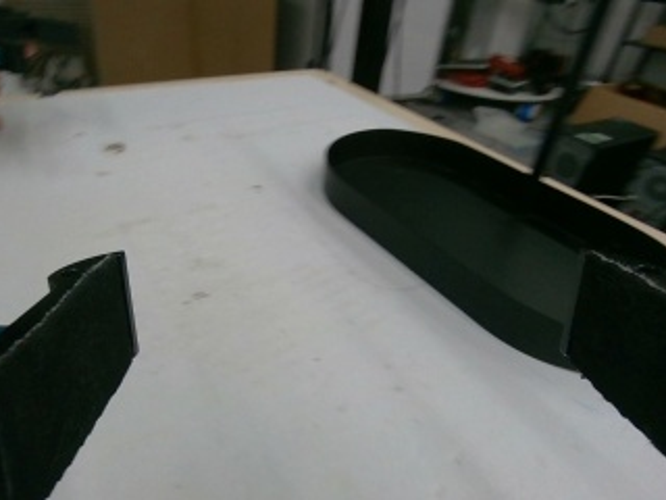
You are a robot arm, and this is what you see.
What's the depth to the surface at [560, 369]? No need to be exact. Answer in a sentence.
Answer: The image puts the surface at [560, 369] at a depth of 25 cm.
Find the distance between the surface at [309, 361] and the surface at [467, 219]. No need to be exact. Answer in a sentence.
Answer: A straight line from the surface at [309, 361] to the surface at [467, 219] would be 20 cm long.
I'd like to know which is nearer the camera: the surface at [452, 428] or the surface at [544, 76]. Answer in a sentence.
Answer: Comparing how far the surface at [452, 428] and the surface at [544, 76] are from the camera, the nearer is the surface at [452, 428].
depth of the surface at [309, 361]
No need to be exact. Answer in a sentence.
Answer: Along the camera's viewing axis, the surface at [309, 361] is 24 cm out.
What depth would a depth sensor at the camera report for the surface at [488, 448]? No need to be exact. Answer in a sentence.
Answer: The surface at [488, 448] lies at roughly 21 cm from the camera.
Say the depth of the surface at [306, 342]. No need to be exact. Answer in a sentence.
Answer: The distance between the lens and the surface at [306, 342] is 25 cm.
